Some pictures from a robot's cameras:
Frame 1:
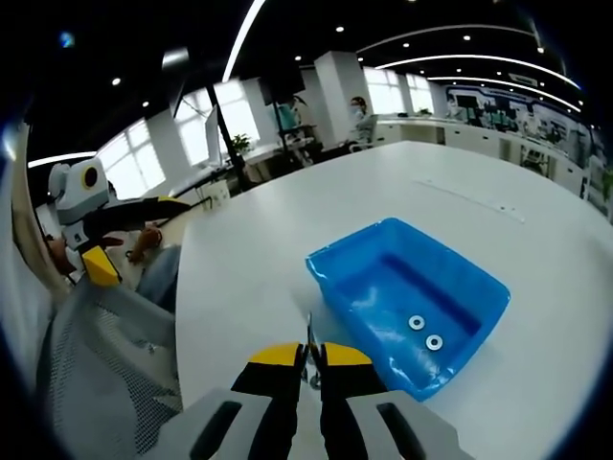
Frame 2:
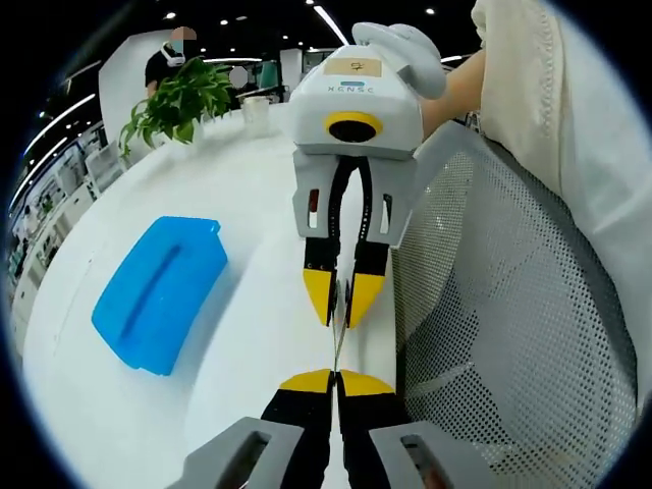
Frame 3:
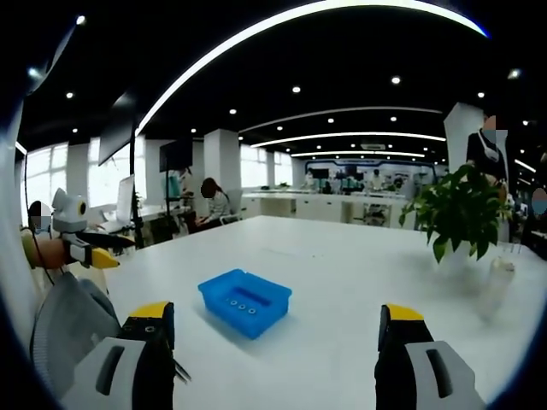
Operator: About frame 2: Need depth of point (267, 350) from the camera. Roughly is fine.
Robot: 17 centimetres
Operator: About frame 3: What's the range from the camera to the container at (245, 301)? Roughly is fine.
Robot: 38 centimetres
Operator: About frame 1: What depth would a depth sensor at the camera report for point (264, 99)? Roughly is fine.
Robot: 160 centimetres
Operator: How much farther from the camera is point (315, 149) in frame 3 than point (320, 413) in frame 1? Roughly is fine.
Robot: 528 centimetres
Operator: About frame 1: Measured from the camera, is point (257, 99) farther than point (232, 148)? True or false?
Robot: true
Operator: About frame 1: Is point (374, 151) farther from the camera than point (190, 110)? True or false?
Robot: false
